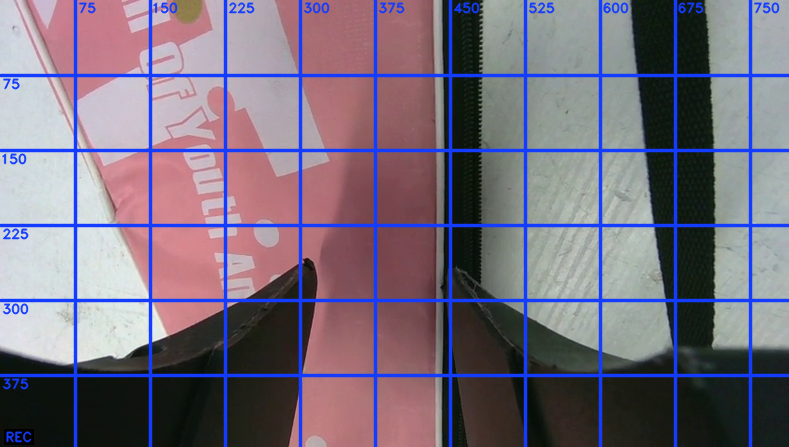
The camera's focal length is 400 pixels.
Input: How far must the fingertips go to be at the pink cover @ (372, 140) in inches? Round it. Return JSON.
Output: {"result_in": 2}
